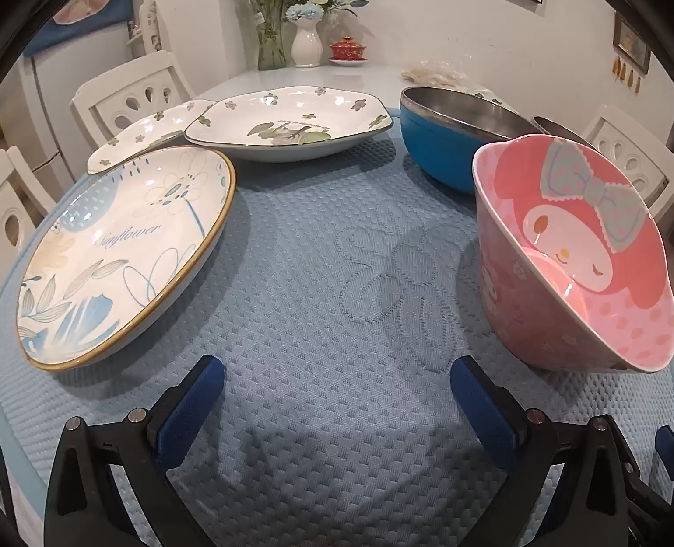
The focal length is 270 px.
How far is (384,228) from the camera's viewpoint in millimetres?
157

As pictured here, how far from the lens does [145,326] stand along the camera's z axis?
0.090m

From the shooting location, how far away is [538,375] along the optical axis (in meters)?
0.098

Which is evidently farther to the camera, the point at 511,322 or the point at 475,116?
the point at 475,116

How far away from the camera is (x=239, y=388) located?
9.9 cm

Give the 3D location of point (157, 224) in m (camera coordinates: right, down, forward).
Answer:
(-0.126, -0.035, 0.157)

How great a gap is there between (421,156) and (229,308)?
0.155 meters

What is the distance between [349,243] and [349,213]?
0.026 metres

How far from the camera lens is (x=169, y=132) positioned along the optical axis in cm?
28.3

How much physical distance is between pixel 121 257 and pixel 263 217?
106 millimetres

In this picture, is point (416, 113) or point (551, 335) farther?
point (416, 113)

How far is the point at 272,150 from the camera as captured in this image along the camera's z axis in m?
0.158

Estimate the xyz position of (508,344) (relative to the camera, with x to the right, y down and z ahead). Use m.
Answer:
(0.080, 0.032, 0.103)

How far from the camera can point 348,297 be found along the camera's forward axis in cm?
12.7

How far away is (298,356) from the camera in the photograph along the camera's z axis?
109 millimetres

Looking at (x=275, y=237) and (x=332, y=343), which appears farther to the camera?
(x=275, y=237)

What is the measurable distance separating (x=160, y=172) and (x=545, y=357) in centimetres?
28.6
